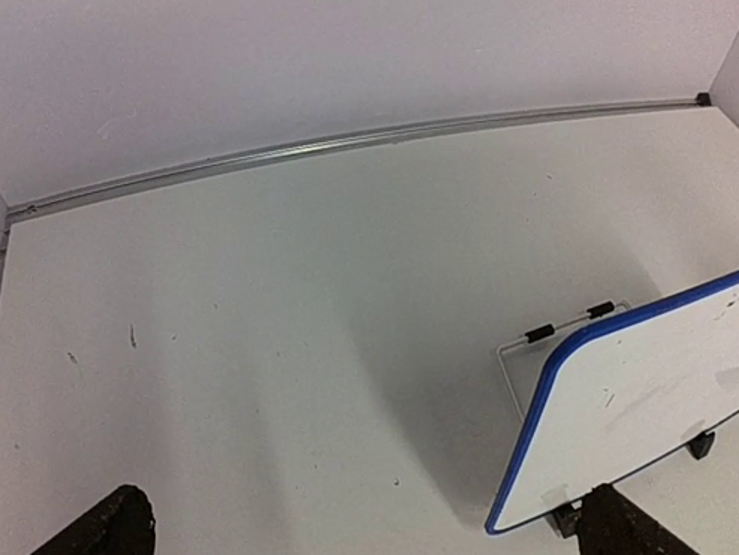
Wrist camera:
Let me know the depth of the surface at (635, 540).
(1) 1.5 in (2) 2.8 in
2
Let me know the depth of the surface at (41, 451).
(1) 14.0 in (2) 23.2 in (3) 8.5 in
1
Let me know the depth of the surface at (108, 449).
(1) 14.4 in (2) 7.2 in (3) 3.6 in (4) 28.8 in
1
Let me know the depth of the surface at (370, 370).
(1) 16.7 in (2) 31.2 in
1
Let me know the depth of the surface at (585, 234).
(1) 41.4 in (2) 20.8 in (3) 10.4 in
2
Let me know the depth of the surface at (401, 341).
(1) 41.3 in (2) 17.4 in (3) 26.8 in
2
